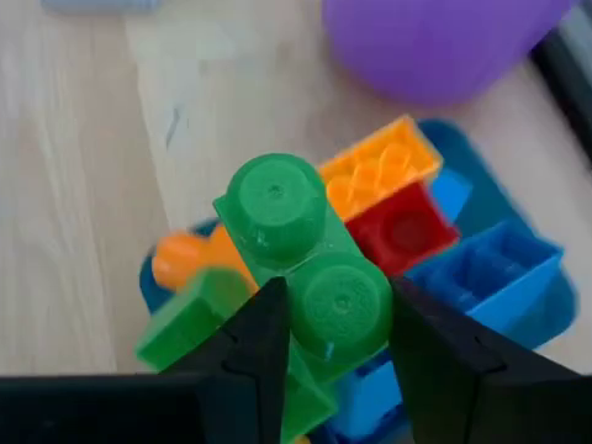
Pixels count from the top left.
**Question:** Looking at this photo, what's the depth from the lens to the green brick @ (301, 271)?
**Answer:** 99 millimetres

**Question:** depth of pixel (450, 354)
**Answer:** 66 millimetres

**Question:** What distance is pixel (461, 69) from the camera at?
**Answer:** 237 millimetres

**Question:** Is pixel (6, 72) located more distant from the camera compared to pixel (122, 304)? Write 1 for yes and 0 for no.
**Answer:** 1

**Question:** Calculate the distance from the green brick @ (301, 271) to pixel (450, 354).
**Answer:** 43 millimetres

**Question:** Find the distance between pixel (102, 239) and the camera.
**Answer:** 262 millimetres

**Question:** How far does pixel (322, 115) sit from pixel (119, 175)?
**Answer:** 152 millimetres

